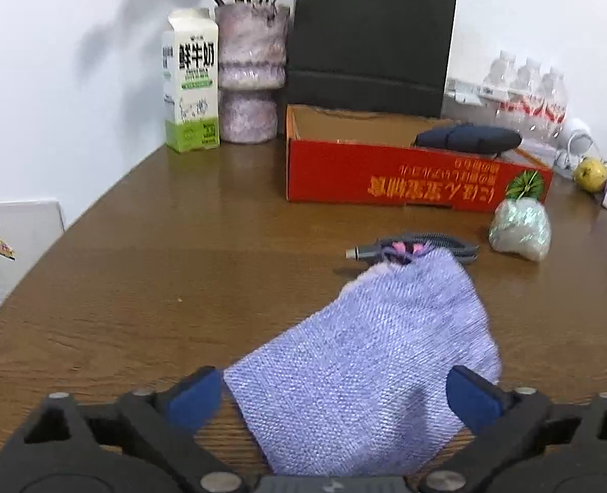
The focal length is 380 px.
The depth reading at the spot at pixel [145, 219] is 371 mm.
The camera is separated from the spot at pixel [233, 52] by 538 mm.
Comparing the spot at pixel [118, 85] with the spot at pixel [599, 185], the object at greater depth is the spot at pixel [118, 85].
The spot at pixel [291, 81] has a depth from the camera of 577 mm.
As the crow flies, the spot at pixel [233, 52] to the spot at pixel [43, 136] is 529 mm.
